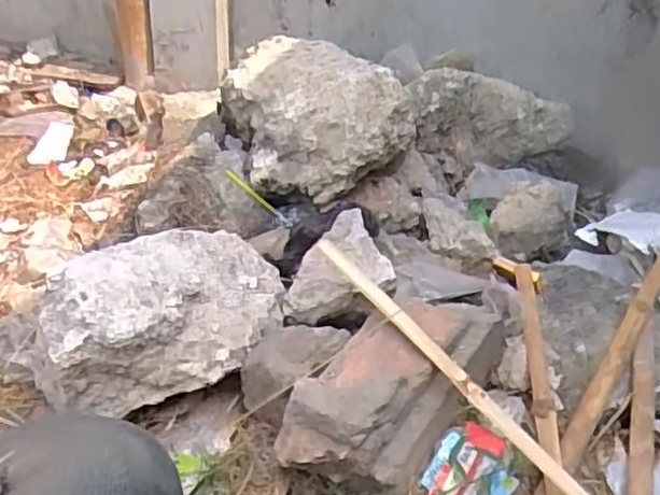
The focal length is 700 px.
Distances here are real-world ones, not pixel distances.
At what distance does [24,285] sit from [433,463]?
2.303 feet

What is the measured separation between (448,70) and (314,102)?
14.68 inches

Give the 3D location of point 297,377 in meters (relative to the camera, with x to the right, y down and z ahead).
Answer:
(-0.041, 0.164, 0.886)

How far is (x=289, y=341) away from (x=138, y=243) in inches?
10.78

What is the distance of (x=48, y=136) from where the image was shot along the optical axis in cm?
148.0

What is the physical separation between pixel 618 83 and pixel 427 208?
52.0 cm

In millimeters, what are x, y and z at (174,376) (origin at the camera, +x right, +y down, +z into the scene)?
(-199, 166, 900)

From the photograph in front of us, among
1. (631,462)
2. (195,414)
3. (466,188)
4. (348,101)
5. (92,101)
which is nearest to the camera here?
(631,462)

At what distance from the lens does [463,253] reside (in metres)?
1.20

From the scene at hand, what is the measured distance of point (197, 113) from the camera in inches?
57.74

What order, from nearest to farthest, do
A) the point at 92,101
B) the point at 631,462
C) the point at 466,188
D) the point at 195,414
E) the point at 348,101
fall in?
the point at 631,462 < the point at 195,414 < the point at 348,101 < the point at 466,188 < the point at 92,101

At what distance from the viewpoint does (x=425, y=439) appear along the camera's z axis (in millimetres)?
909

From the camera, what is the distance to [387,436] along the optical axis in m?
0.85

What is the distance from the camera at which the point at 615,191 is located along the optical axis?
139.5 cm

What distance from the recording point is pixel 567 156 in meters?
1.42

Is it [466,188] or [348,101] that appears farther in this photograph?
[466,188]

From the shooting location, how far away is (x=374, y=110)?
1.21 metres

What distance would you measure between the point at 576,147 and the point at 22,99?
1199mm

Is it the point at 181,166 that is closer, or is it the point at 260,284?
the point at 260,284

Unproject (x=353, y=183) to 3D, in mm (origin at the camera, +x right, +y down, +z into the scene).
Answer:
(41, -111, 1213)

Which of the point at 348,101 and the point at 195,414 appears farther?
the point at 348,101

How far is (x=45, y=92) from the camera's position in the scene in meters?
1.58

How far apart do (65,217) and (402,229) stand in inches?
24.59
